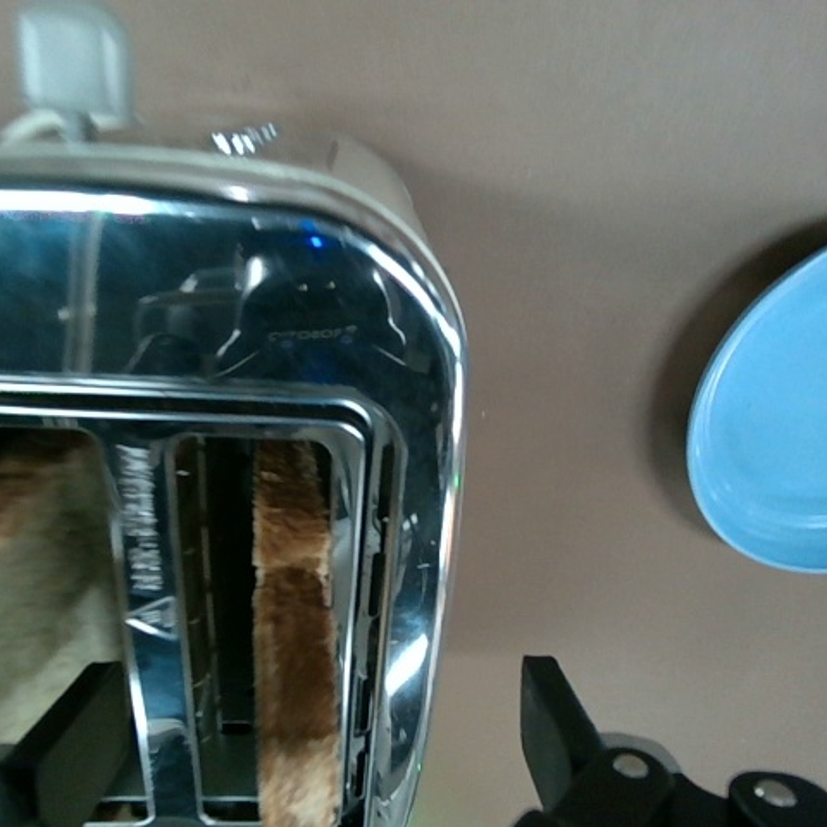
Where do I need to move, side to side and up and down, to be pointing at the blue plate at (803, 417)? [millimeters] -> 238 to the right, then 48 up
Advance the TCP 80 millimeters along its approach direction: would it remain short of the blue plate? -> Yes.
